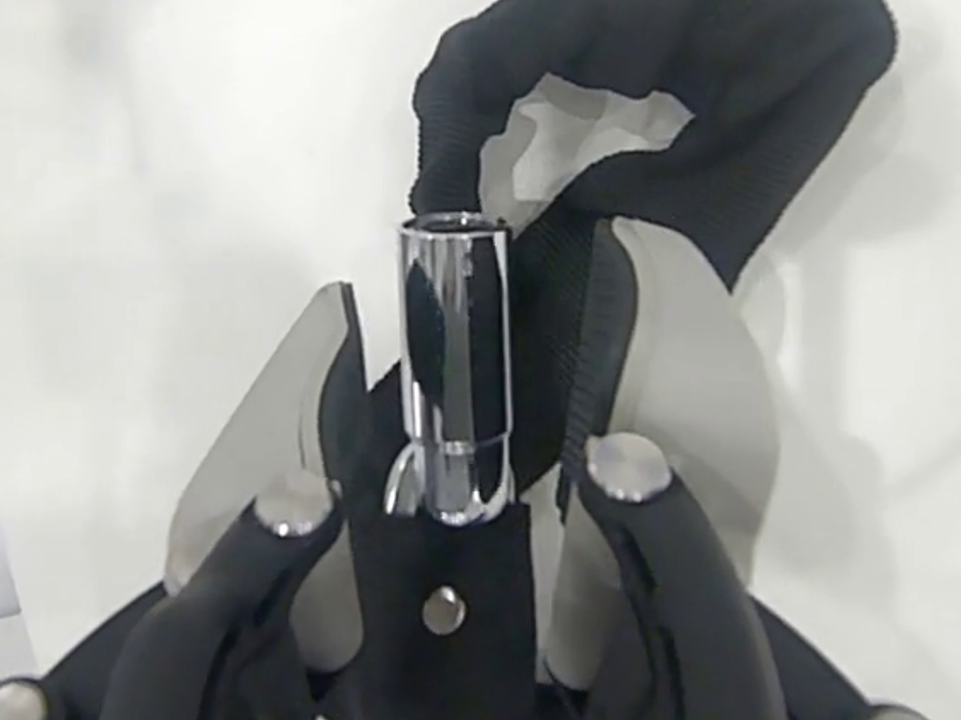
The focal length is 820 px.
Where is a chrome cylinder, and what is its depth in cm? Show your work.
Position in the image: (456, 374)
Endpoints: (449, 215), (449, 524)
Span in the image = 524 - 215 = 309 px
True span ≈ 4.2 cm
Distance from the camera = focal length · true span / span in the image = 820 · 4.2 / 309 = 11.1 cm
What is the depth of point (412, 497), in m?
0.109
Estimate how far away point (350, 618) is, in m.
0.089
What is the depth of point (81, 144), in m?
0.202
